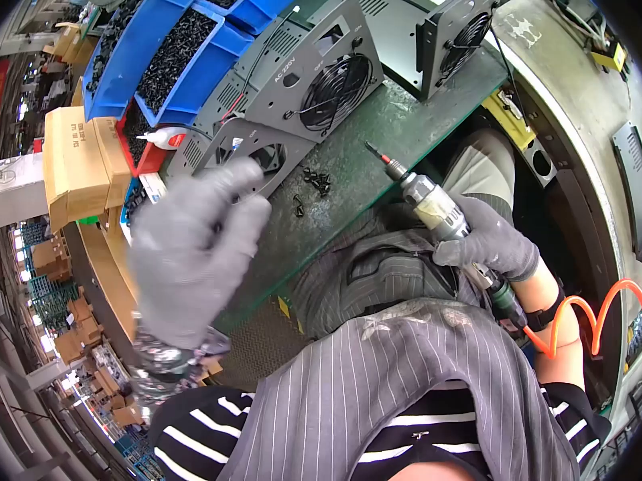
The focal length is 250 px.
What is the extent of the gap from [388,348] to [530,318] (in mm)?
206

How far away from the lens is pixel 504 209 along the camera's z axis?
1.167 feet

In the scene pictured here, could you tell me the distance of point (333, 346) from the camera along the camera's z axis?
0.727ft

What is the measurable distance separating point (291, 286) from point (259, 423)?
36.3 cm

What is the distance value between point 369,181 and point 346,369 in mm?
206

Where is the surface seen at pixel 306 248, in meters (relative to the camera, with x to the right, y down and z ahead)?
(-0.020, 0.010, 0.330)

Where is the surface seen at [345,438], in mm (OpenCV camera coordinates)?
(22, 154, 146)

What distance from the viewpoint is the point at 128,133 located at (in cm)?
36.6

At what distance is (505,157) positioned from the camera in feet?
1.175

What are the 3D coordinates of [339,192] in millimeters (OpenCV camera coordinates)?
(22, -59, 297)

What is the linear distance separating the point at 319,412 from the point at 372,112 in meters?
0.316

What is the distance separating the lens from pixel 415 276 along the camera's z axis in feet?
1.105

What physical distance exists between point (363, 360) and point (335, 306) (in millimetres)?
176

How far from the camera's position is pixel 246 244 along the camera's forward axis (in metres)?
0.153

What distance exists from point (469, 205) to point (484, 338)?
14.0cm

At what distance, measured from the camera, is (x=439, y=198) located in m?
0.234

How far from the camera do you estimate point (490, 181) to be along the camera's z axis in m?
0.363

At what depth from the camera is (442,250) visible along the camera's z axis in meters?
0.222
